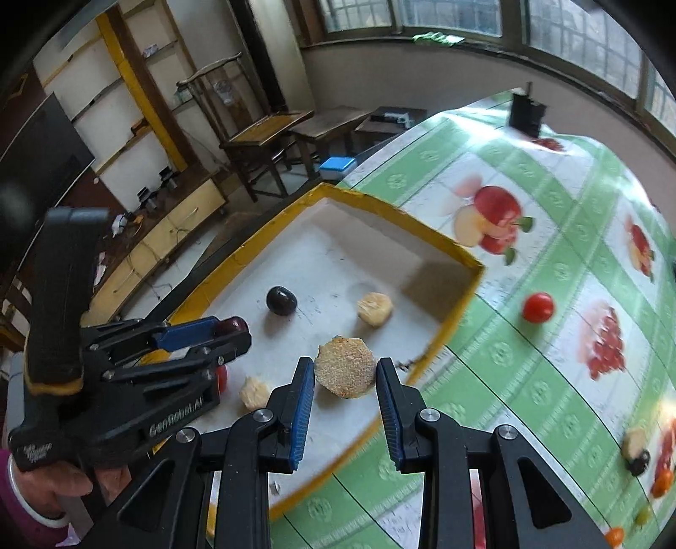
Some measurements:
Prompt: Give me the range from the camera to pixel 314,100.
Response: 56.5 inches

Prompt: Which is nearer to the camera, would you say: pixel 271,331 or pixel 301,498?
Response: pixel 301,498

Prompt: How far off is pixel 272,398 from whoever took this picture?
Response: 3.5 inches

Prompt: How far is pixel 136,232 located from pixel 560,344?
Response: 75.4 inches

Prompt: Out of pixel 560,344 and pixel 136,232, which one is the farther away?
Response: pixel 136,232

